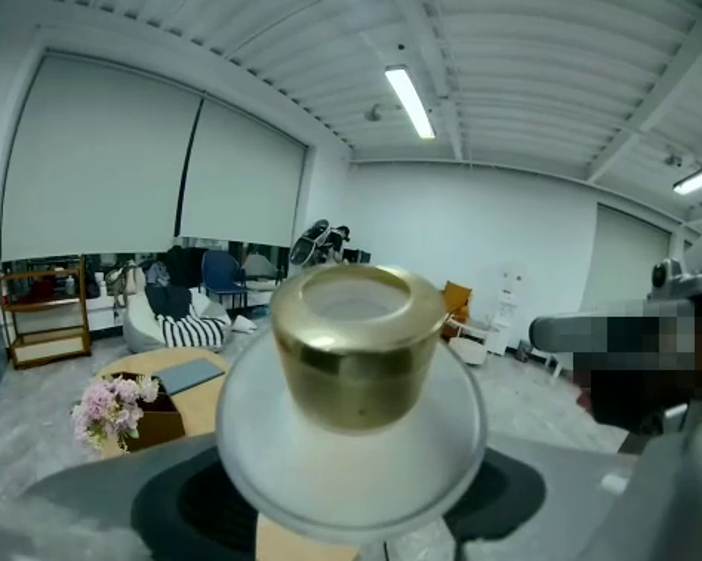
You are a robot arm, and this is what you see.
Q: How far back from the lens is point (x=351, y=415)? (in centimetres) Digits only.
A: 6
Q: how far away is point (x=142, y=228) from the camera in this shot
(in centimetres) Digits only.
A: 161
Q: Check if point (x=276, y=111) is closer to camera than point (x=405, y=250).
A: Yes.
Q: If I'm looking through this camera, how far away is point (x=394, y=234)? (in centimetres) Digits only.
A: 345
